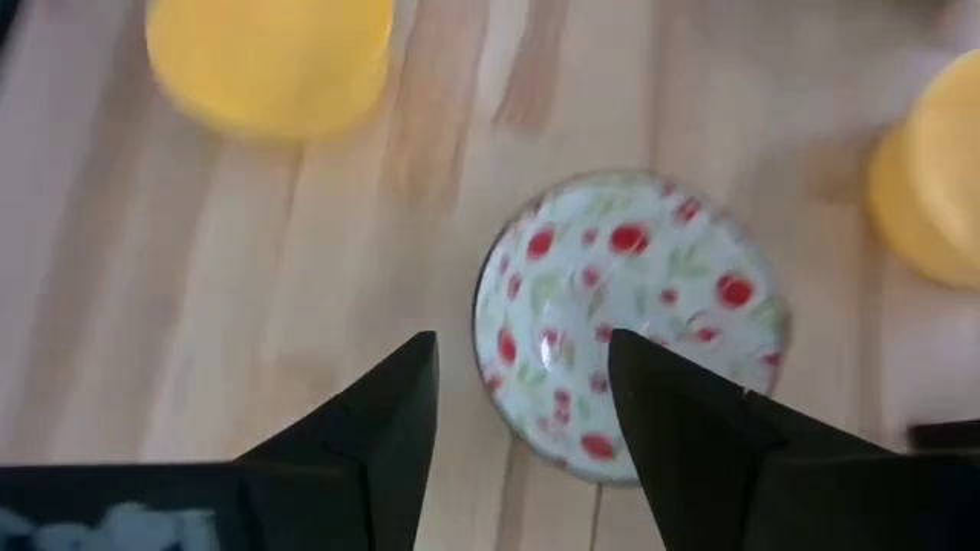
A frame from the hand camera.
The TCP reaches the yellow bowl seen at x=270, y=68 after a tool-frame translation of 12.0 cm left, 6.6 cm up and 17.4 cm forward.
